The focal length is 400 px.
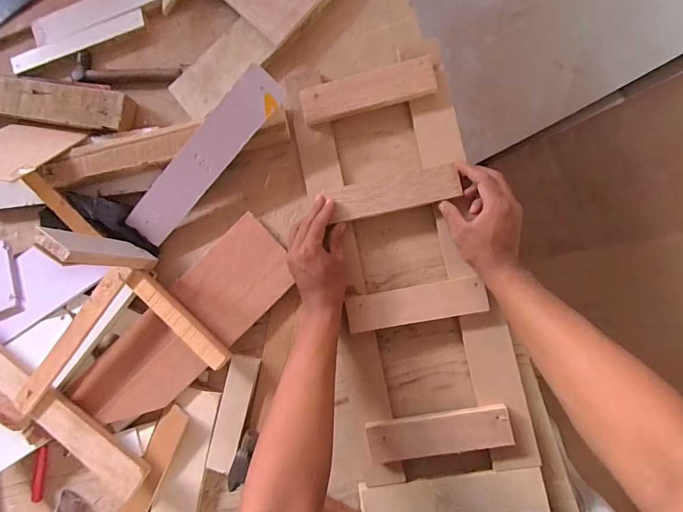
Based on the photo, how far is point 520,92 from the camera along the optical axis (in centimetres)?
110.5

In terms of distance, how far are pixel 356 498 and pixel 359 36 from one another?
0.689 m

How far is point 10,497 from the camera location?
651 millimetres

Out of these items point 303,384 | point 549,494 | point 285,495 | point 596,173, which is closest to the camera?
point 285,495

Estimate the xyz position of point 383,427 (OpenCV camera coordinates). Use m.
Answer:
(0.057, 0.236, 0.556)

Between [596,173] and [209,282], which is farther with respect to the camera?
[596,173]

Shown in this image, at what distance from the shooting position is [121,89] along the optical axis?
0.641 meters

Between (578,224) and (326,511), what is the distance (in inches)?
35.87

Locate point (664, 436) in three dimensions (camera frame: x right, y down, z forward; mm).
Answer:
(259, 145, 337)

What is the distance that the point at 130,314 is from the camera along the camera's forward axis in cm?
61.1

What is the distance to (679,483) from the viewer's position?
0.312 m

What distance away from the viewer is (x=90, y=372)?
2.012ft

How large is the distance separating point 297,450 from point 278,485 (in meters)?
0.037

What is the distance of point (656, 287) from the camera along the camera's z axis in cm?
96.3

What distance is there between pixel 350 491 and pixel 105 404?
39.7 centimetres

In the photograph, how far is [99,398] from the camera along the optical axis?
1.989 feet

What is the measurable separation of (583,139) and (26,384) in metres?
1.208

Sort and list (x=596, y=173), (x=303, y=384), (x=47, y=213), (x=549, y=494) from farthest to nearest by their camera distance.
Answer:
(x=596, y=173) > (x=47, y=213) > (x=549, y=494) > (x=303, y=384)

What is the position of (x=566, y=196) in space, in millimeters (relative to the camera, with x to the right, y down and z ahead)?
(572, -152, 1056)

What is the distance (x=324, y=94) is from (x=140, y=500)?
66.8 cm

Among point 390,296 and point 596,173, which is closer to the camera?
point 390,296

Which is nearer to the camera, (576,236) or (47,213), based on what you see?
(47,213)

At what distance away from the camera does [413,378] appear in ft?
1.931
